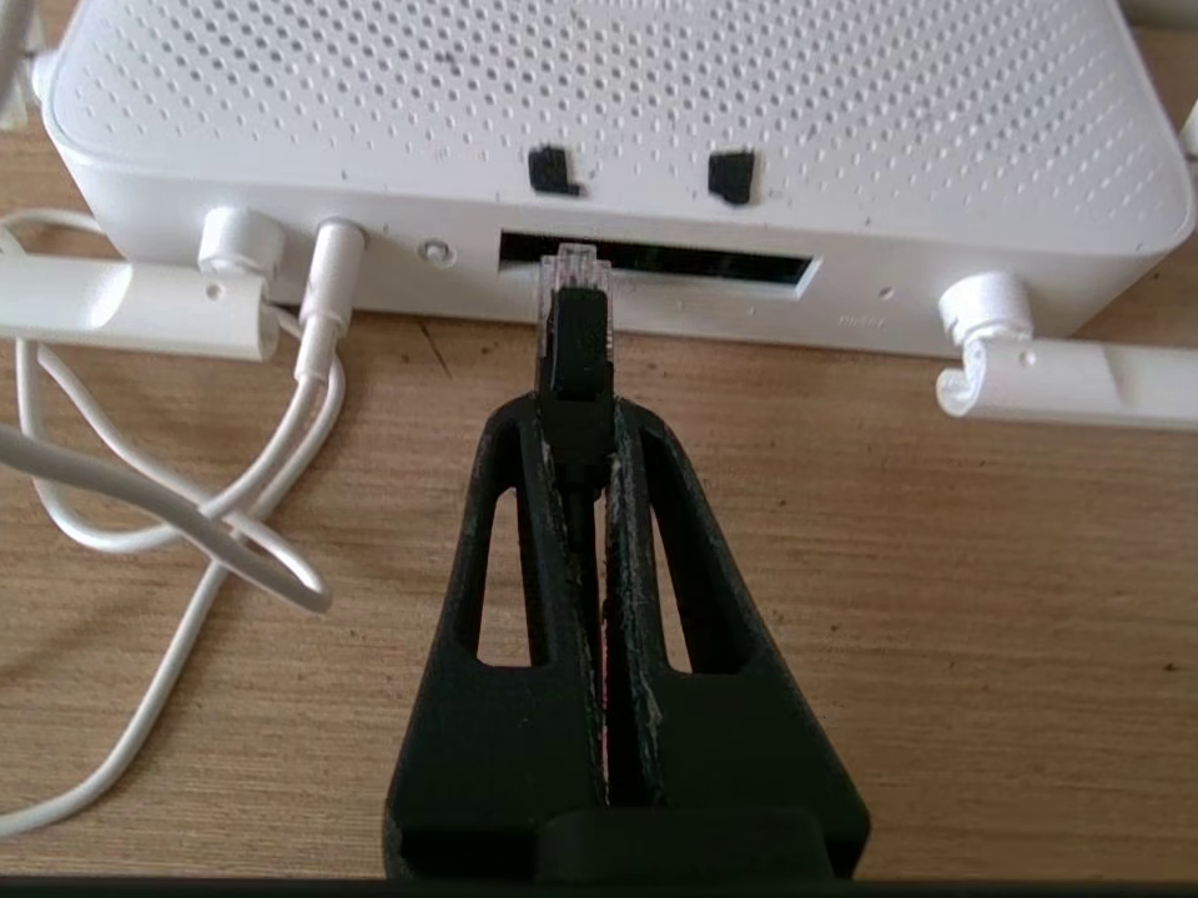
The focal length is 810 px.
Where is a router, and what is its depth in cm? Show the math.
Location: (806, 157)
Edges: (74, 177), (1191, 177)
Size in pixels = 1191 - 74 = 1117 px
Physical size ≈ 20.1 cm
Distance from the camera = focal length × physical size / size in pixels = 810 × 20.1 / 1117 = 14.6 cm
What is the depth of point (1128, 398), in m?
0.138
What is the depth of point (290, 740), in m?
0.131
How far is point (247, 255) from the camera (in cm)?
13.9
